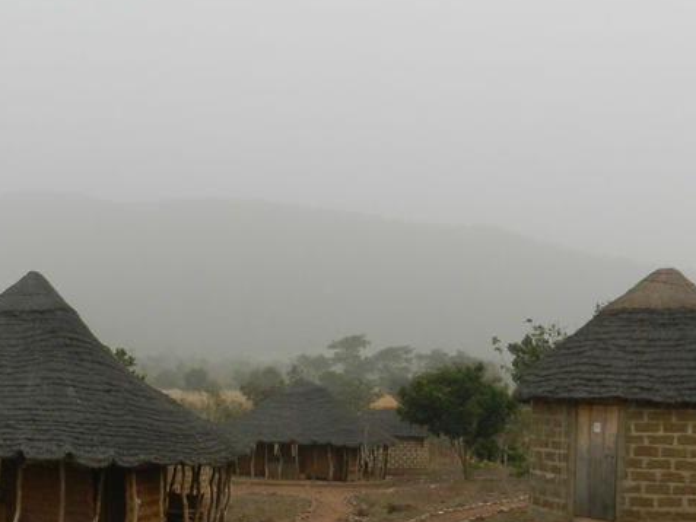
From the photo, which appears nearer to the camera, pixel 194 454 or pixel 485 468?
pixel 194 454

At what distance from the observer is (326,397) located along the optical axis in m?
40.1

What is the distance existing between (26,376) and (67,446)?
2.50 m

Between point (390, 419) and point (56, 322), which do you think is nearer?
point (56, 322)

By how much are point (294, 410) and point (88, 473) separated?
2334 centimetres

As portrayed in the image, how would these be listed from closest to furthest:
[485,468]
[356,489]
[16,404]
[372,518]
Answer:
1. [16,404]
2. [372,518]
3. [356,489]
4. [485,468]

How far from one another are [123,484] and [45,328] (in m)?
3.71

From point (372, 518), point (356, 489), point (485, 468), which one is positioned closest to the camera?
point (372, 518)

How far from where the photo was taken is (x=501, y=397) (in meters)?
37.1

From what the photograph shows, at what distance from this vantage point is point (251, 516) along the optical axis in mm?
24239

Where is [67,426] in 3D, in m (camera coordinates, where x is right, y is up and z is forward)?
(-4.87, -2.89, 15.03)

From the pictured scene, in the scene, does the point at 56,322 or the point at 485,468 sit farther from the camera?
the point at 485,468

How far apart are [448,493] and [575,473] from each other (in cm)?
1530

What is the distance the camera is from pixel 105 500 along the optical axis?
1602 cm

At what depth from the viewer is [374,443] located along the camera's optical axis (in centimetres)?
3829

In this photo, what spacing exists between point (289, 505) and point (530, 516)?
12288mm

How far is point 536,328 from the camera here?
38.9 metres

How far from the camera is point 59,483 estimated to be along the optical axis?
51.0ft

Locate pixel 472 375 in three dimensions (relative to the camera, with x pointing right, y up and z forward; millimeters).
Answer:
(5063, -4781, 37197)

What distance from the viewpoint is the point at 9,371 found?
1648 cm

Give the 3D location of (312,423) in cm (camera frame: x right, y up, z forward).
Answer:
(-152, -702, 3795)

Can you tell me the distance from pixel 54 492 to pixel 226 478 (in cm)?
402

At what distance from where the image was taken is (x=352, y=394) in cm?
6623
